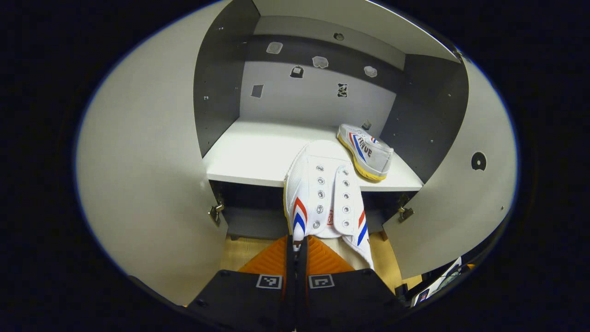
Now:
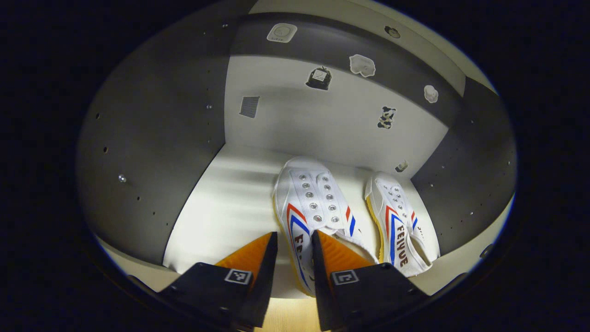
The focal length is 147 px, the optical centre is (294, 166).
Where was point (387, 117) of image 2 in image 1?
[343, 90]
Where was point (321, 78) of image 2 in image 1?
[298, 71]
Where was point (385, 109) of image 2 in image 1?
[340, 84]
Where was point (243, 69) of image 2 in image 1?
[252, 69]
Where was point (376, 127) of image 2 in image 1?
[337, 96]
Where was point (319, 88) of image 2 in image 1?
[297, 77]
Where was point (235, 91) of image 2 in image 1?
[248, 82]
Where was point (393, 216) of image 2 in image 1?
[354, 137]
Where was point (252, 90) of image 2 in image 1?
[258, 81]
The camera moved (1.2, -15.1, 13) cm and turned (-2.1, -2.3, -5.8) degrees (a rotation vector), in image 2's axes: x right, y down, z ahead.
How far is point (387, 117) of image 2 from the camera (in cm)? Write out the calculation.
Match in image 1: (343, 90)
Lens distortion: too large to triangulate
Depth by eye ≈ 22.0 cm
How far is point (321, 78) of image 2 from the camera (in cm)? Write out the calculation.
Match in image 1: (298, 71)
Lens distortion: too large to triangulate
Depth by eye ≈ 18.5 cm
